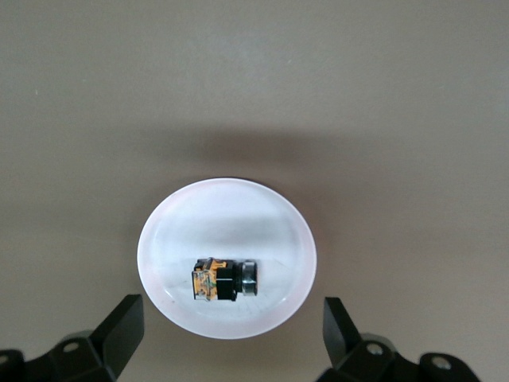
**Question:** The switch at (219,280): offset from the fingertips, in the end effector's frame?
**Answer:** left: 2.5 centimetres, down: 4.6 centimetres, forward: 14.2 centimetres

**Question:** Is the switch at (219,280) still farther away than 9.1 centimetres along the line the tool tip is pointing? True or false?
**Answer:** true

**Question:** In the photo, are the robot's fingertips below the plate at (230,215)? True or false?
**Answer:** true

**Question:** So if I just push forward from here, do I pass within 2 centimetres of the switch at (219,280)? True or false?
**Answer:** false

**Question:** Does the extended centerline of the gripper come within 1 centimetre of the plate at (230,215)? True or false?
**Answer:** false

